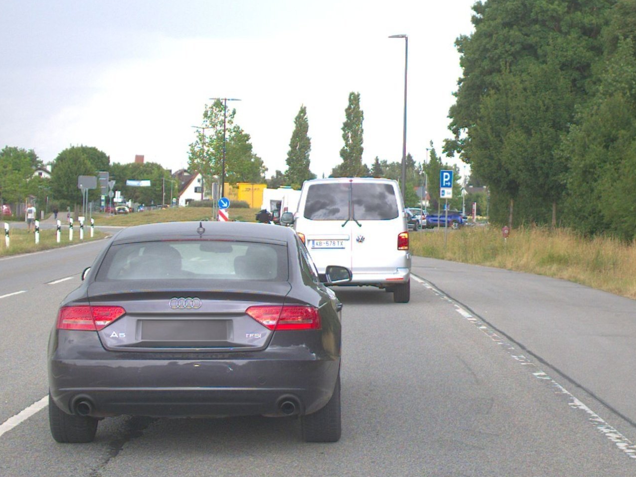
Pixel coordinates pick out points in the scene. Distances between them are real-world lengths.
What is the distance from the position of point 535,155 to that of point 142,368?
179 feet

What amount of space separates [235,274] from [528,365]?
6724 millimetres

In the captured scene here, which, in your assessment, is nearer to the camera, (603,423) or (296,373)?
(296,373)

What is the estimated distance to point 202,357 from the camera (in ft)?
31.5

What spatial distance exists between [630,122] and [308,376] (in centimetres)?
4646

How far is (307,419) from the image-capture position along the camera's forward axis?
998 centimetres

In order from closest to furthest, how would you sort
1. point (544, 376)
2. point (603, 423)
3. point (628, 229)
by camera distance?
point (603, 423), point (544, 376), point (628, 229)

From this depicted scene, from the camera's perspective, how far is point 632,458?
10413 mm

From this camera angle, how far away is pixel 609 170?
54792 millimetres

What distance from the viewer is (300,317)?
9876mm

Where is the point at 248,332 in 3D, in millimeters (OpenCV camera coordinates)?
(-400, 538, 9859)

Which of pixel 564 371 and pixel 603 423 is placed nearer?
pixel 603 423

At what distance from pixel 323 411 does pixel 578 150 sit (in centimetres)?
5449

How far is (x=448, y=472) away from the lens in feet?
32.0

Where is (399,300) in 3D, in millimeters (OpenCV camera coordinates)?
(1322, 998, 27538)

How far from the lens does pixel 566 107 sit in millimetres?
63756

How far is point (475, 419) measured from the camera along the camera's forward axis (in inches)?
480

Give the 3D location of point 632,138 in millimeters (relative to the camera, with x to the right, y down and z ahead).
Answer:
(10236, -3223, 55191)

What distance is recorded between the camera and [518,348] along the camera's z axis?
18176 mm

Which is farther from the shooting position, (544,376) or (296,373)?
(544,376)

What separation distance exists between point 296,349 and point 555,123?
55051mm

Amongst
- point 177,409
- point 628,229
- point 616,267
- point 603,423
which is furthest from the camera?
point 628,229

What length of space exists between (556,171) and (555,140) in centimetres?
117
